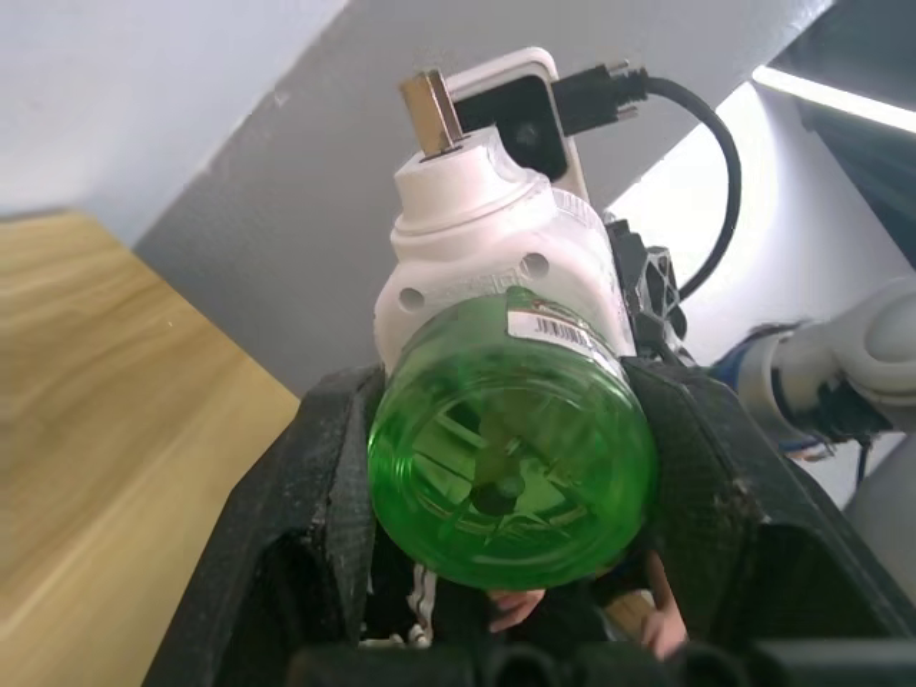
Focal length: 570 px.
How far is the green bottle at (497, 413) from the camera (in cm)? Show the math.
Real size ≈ 4.6 cm
Edge pixels: (467, 301), (543, 586)
Apparent size = √((543 − 467)² + (586 − 301)²) = 295 px
Depth = focal length × real size ÷ apparent size = 570 × 4.6 ÷ 295 = 8.9 cm
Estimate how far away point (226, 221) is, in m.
0.667
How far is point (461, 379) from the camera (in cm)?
7.8
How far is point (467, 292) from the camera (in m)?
0.111
